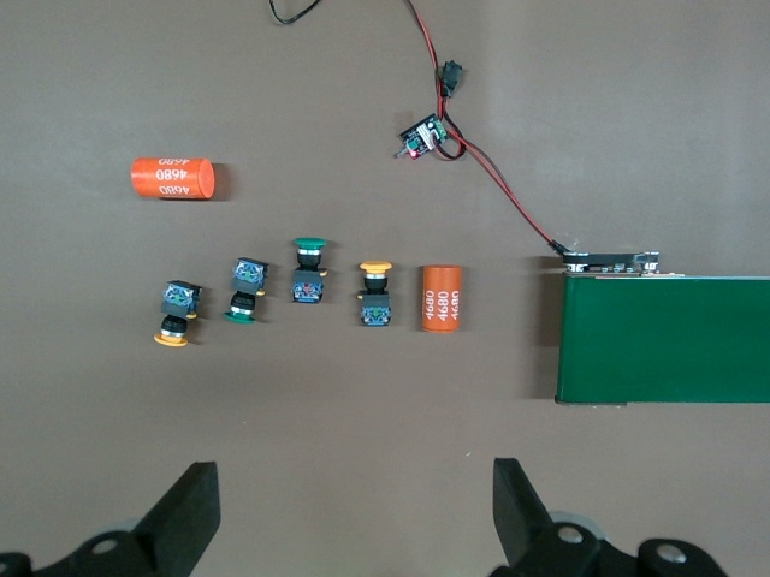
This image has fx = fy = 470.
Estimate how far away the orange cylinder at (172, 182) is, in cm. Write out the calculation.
True span ~ 4.4 cm
Edges: (172, 197), (173, 159)
Span in pixels = sqrt((173 - 172)**2 + (197 - 159)**2) = 38 px
Distance from the camera = focal length * true span / span in pixels = 470 * 4.4 / 38 = 54.4 cm
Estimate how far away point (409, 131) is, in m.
0.559
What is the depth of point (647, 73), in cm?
55.5
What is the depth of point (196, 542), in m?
0.133
